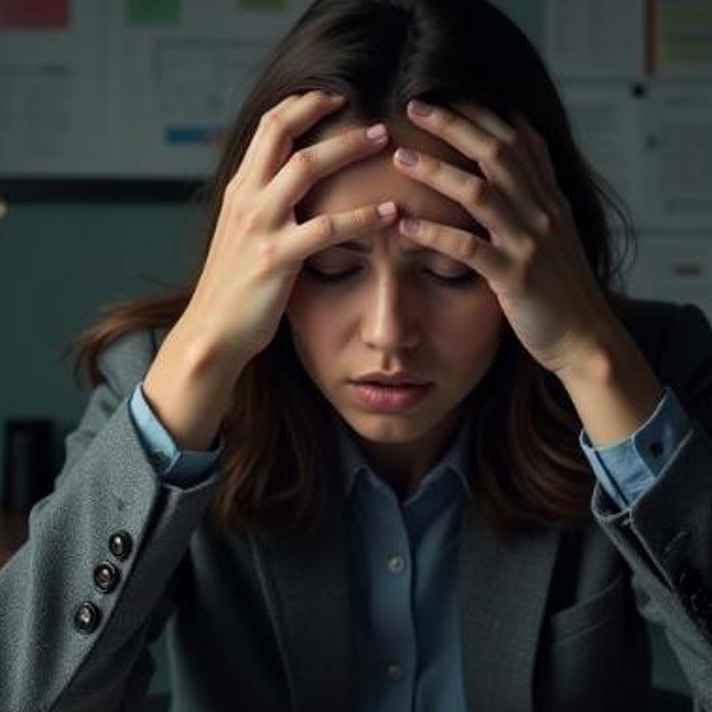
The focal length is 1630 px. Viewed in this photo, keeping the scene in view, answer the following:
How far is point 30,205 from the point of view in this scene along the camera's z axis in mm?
3109

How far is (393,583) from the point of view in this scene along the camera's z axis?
1.44 m

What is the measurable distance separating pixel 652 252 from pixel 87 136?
1.10m

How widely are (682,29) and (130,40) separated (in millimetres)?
1044

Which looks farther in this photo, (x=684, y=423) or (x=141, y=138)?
(x=141, y=138)

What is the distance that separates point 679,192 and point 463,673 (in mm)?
1859

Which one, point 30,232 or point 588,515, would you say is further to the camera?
point 30,232

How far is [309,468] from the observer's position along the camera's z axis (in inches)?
55.9

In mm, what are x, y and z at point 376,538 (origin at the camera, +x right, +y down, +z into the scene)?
(19, 163, 1455)

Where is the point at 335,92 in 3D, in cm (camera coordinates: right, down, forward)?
(-2, -22, 135)

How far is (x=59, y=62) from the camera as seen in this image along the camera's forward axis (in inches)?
122

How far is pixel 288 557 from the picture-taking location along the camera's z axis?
1.39 metres

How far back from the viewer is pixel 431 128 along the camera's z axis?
4.08ft

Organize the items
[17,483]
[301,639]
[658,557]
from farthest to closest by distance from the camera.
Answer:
[17,483] > [301,639] > [658,557]

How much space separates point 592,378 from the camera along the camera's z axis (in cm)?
122

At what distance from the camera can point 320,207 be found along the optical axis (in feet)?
4.16

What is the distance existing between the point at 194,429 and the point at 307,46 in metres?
0.39

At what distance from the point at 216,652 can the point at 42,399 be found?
70.3 inches

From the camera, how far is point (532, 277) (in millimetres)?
1231

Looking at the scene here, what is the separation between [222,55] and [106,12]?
234mm

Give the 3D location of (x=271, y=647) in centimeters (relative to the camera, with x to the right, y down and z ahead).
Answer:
(-7, 25, 142)

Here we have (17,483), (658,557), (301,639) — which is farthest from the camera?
(17,483)

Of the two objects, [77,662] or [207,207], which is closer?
[77,662]
